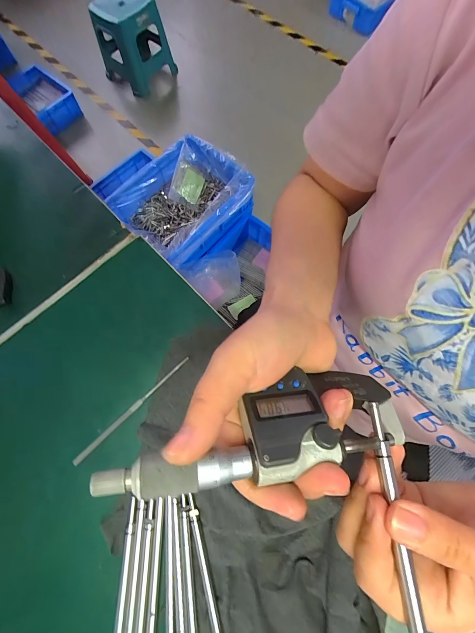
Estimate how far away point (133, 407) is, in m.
0.272
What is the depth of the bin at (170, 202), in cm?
91.0
